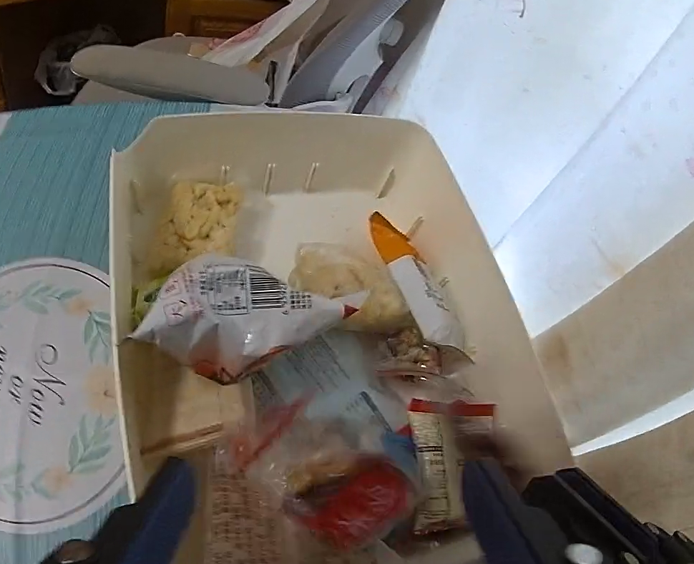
**In three-dimensional space, how far apart are the spot at pixel [604, 273] and the spot at pixel [305, 197]? Use centimetres. Tell me briefly.**
They're about 26.1 centimetres apart.

**Which one's further back, the spot at pixel [613, 462] or the spot at pixel [511, 537]? Tell me briefly.**
I'd go with the spot at pixel [613, 462].

**Determine whether the spot at pixel [604, 273] or the spot at pixel [655, 353] is closer to the camera. Tell me briefly.**
I'd say the spot at pixel [655, 353].

**Does the spot at pixel [305, 197] or the spot at pixel [29, 101] sit farther from the camera? Tell me briefly.**
My answer is the spot at pixel [29, 101].

**Roughly how far is the spot at pixel [613, 462] from the spot at pixel [29, 101] in the actual scene? Use centimetres. Tell me briefly.**
It's about 160.4 centimetres.

**Depth estimate for the spot at pixel [479, 73], please. Use centimetres. Tell me briefly.**
Roughly 35.5 centimetres from the viewpoint.

**For the log: distance between the spot at pixel [655, 353] and the spot at pixel [479, 73]? Use centimetres. Tell me briefly.**
28.4 centimetres or so.

